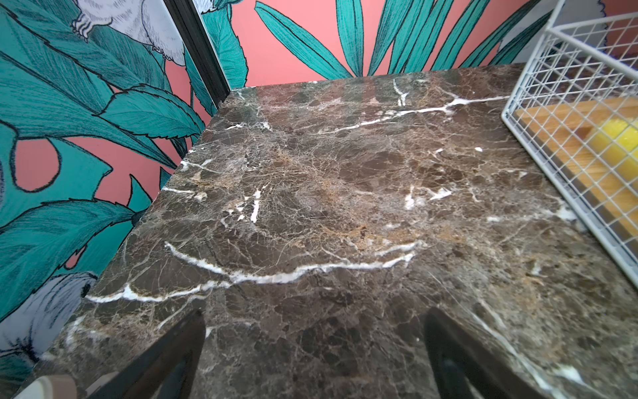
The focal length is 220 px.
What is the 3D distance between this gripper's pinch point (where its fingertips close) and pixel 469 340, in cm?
5.6

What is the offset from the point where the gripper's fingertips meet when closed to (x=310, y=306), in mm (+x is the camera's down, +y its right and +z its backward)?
(27, 0, -70)

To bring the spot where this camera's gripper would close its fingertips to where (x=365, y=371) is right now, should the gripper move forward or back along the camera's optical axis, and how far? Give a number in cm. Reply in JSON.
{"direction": "forward", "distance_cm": 4.2}

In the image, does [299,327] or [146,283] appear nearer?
[299,327]

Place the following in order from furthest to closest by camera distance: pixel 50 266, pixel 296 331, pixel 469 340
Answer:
pixel 50 266 → pixel 296 331 → pixel 469 340

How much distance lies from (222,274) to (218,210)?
2.74 inches

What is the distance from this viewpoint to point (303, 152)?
0.272 m

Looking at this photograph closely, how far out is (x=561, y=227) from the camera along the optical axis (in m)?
0.168

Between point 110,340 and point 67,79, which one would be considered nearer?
point 110,340

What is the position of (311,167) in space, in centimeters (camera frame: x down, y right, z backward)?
(-2.7, -0.1, -25.3)

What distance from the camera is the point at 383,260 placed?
0.576 ft

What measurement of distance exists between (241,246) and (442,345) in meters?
0.166

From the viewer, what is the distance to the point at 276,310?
166 mm

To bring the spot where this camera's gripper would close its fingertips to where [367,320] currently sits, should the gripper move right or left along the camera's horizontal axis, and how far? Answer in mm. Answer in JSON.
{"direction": "right", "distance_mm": 38}

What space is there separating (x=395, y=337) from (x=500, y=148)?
20.4 cm

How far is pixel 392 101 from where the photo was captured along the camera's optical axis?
30.6cm

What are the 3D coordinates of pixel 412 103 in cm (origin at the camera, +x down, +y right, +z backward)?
(-10.9, 13.2, -29.5)

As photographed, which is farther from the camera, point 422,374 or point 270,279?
point 270,279

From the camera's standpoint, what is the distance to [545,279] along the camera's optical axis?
15.0 centimetres

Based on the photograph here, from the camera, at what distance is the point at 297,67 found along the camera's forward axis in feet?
1.337

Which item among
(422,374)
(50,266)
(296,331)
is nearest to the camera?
(422,374)

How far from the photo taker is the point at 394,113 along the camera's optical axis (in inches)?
11.39

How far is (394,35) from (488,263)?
1.098 ft

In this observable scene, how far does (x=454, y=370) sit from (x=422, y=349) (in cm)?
6.7

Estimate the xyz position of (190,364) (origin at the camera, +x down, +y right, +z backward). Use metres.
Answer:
(0.061, -0.046, -0.085)

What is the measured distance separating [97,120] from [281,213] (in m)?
0.240

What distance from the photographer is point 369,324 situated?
0.494 ft
